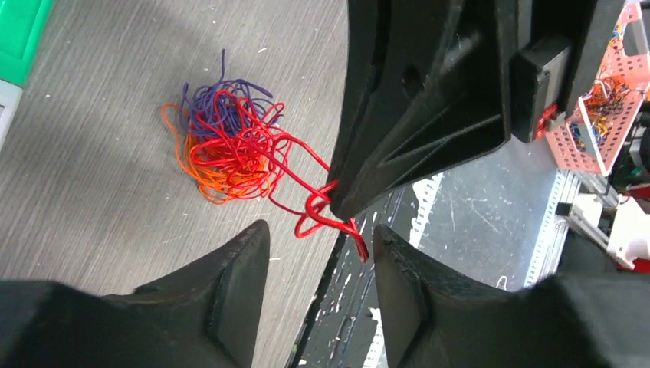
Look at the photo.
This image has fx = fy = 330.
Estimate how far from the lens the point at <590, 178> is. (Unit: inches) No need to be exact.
About 29 inches.

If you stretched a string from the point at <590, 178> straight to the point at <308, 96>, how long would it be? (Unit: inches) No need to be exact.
About 29 inches.

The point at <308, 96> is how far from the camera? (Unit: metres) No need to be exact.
About 0.37 metres.

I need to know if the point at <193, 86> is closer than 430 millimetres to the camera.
Yes.

